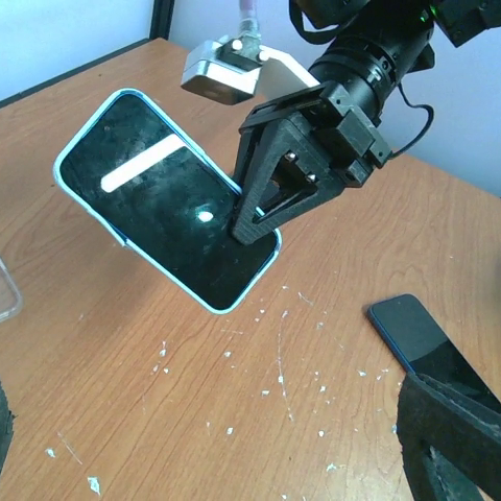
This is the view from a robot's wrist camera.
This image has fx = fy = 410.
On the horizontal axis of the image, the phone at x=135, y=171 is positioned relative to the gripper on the left.
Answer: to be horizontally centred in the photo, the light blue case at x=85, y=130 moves right.
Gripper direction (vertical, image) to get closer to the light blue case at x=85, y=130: up.
